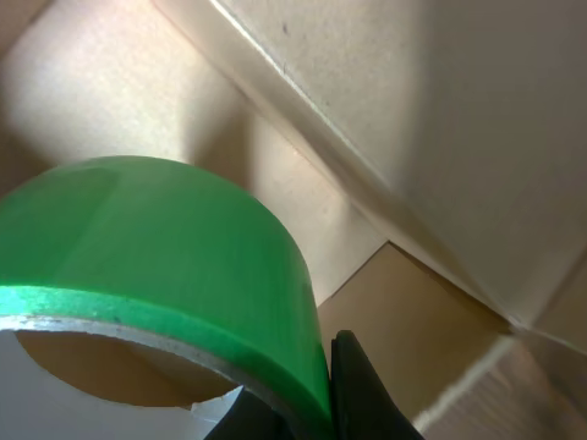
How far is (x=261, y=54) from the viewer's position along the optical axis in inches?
3.38

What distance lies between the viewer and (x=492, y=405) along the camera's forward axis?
9.26 inches

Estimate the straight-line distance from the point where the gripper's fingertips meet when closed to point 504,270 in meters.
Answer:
0.058

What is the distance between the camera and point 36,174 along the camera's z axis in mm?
178

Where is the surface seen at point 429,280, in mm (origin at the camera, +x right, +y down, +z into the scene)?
(53, 24, 152)

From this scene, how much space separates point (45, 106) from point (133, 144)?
0.039 m

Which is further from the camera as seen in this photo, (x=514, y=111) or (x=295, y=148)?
(x=295, y=148)

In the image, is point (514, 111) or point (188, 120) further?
point (188, 120)

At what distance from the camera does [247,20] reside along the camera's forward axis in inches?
3.29

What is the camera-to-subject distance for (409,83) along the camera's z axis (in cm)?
9.2

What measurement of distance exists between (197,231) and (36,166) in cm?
13.4

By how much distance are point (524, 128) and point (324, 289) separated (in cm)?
12.8

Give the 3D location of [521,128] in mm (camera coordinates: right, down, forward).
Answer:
(59, -24, 100)

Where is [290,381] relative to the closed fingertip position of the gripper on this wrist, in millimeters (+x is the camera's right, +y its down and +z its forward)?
(-4, -8, -30)

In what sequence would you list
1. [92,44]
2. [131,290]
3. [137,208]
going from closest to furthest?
[131,290]
[137,208]
[92,44]

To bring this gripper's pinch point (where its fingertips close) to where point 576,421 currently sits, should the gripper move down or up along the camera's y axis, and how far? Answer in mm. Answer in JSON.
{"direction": "down", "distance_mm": 94}

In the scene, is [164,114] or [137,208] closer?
[137,208]

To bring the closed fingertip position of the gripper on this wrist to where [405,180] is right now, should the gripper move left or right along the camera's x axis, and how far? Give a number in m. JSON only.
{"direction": "right", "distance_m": 0.024}

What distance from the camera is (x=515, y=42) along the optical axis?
97mm

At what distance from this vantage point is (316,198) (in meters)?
0.194

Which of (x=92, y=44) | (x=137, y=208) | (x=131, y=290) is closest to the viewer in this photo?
(x=131, y=290)

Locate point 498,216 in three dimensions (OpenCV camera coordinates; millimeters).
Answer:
(54, -1, 102)

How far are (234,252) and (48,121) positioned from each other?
138mm

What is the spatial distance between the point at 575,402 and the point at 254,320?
0.271 m

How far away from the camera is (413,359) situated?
0.131m

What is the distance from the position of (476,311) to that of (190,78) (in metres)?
0.147

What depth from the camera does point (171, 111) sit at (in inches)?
7.01
